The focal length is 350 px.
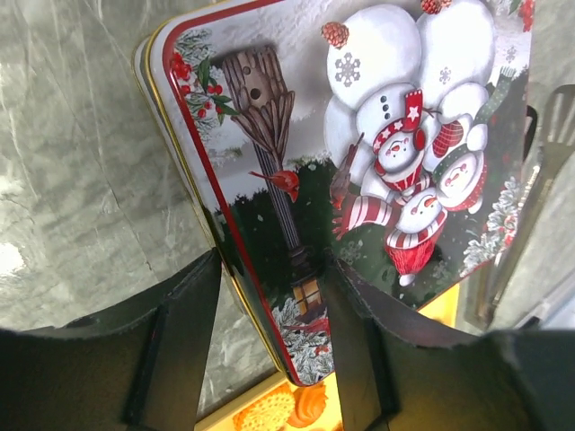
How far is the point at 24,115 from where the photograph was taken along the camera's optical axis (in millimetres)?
132

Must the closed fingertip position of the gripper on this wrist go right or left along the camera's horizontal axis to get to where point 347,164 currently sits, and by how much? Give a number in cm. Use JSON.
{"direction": "right", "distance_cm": 3.0}

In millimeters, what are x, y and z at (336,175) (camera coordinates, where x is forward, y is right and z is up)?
(140, 20, 17)

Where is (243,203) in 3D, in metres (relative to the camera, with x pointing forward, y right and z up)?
(0.128, -0.015, 0.005)

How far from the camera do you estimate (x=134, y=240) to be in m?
0.17

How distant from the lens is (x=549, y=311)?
56.5 cm

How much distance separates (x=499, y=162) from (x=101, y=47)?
0.19 metres

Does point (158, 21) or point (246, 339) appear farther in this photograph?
point (246, 339)

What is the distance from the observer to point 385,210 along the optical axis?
0.16 meters

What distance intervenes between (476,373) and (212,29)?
106 millimetres

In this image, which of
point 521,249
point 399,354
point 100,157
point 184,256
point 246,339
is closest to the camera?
point 399,354

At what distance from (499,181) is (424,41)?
9.6cm

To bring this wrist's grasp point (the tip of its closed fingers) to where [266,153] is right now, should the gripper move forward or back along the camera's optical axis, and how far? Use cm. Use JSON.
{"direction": "back", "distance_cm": 2.5}

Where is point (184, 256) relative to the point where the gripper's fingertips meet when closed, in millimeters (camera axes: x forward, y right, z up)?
(39, -49, -3)

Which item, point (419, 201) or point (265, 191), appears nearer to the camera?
point (265, 191)

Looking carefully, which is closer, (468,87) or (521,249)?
(468,87)

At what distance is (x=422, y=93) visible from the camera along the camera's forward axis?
145 mm

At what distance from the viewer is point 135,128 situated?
0.15m

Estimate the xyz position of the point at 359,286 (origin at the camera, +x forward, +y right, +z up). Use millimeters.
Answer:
(104, 22, -20)

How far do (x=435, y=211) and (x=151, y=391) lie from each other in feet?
0.48

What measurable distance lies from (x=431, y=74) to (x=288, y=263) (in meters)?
0.10

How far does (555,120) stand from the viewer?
13.63 inches

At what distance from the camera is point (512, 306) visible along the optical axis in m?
0.47

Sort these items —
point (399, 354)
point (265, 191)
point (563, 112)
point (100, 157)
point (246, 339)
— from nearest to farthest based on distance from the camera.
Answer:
1. point (399, 354)
2. point (265, 191)
3. point (100, 157)
4. point (246, 339)
5. point (563, 112)

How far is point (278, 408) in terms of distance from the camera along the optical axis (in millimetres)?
259

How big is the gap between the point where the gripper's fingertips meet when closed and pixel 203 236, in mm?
56

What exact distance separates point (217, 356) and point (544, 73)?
35.7 centimetres
